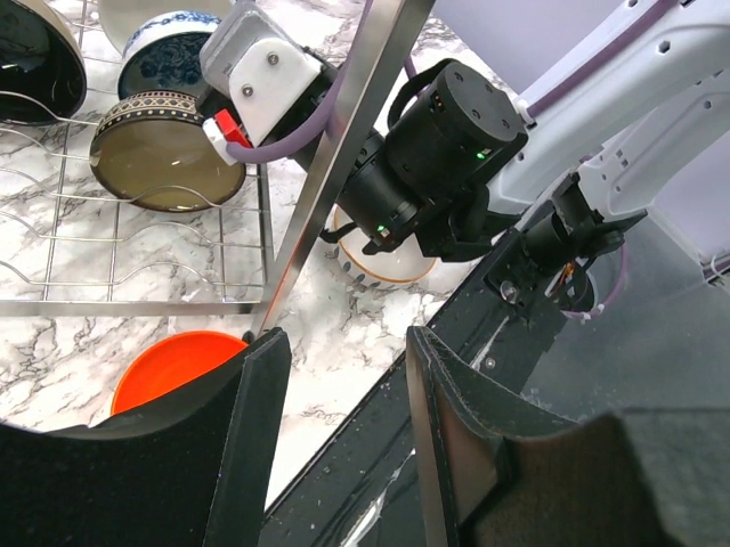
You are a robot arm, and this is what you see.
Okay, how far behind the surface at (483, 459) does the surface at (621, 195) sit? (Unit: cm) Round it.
37 cm.
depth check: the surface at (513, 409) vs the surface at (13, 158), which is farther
The surface at (13, 158).
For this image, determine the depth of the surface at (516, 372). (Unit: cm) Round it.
49 cm.
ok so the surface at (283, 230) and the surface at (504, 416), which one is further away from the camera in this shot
The surface at (283, 230).
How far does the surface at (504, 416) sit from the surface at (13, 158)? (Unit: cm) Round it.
47 cm.
